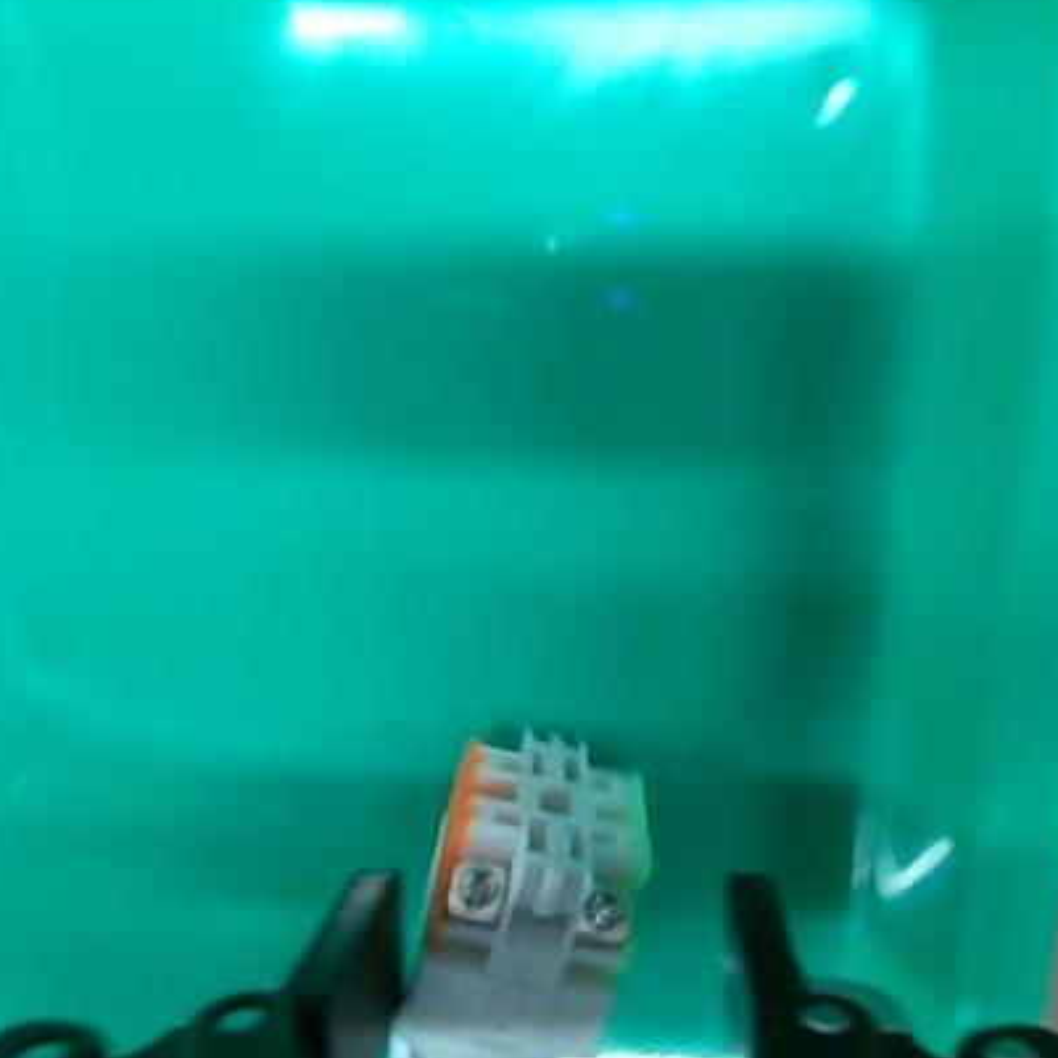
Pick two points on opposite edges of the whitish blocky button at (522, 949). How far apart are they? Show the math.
Real size ≈ 2.9 cm
Edge pixels: (425, 925), (622, 974)
Apparent size = √((622 - 425)² + (974 - 925)²) = 203 px
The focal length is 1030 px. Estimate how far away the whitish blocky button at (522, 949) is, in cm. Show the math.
Distance = focal length × real size / apparent size = 1030 × 2.9 / 203 = 14.7 cm
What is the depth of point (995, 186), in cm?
14.1
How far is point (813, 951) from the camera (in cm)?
19.6
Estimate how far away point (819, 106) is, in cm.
14.2
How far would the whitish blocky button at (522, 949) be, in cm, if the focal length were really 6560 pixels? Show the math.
Distance = focal length × real size / apparent size = 6560 × 2.9 / 203 = 93.7 cm
